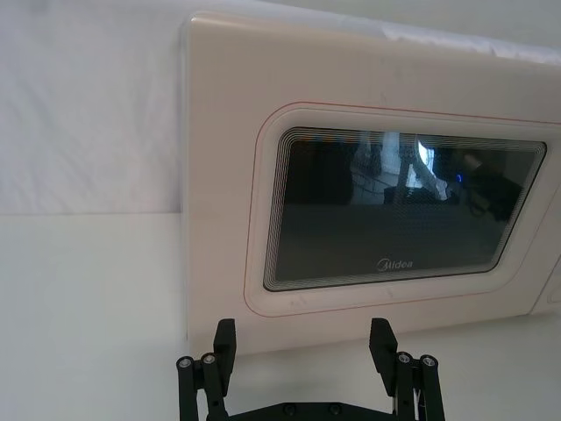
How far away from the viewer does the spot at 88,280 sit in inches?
14.1 inches
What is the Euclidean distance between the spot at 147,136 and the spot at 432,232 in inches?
14.7 inches
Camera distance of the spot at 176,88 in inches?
17.6 inches
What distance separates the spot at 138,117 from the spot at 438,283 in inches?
15.8 inches
